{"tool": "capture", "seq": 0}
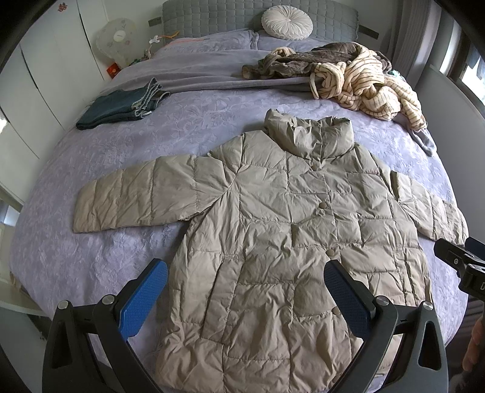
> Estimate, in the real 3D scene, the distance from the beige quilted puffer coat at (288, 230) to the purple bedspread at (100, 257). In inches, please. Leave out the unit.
13.8
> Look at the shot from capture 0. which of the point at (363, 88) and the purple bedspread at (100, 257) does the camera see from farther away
point at (363, 88)
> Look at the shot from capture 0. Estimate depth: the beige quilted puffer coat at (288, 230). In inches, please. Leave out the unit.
11.3
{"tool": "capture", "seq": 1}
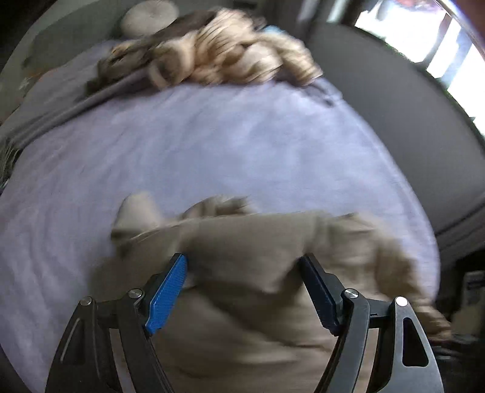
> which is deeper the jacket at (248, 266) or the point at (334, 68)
point at (334, 68)
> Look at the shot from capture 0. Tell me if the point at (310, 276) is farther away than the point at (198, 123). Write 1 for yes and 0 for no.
0
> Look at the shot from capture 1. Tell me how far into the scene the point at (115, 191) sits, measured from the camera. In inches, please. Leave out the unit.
9.6
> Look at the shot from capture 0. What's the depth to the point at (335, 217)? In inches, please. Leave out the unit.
11.5
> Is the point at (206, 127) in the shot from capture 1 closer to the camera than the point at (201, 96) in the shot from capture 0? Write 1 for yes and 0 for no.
1
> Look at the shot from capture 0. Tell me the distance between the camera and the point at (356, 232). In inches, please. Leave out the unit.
10.7
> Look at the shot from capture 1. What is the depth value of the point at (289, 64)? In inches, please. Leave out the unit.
17.5
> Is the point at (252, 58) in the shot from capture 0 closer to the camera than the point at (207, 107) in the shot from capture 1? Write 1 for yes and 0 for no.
0
